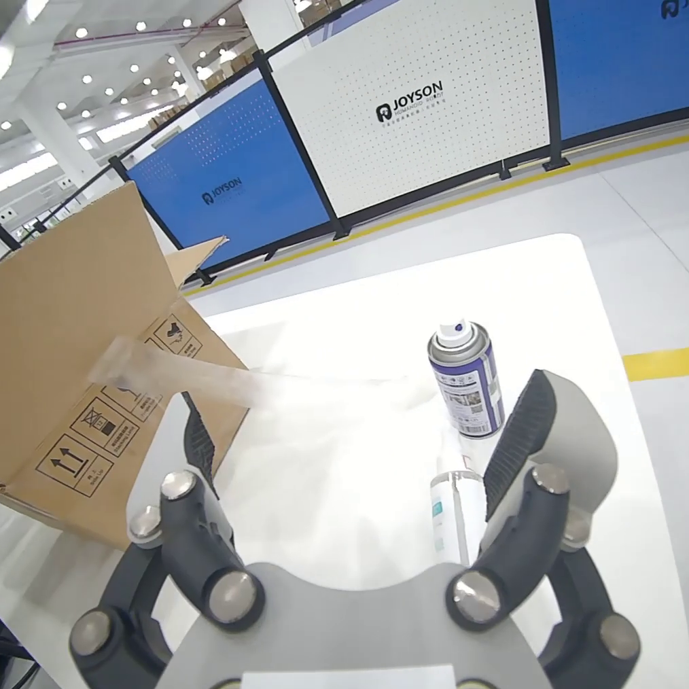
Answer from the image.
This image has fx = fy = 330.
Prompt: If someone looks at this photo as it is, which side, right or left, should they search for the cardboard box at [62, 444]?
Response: Left.

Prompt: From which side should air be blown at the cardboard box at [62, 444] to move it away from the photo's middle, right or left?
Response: Right.

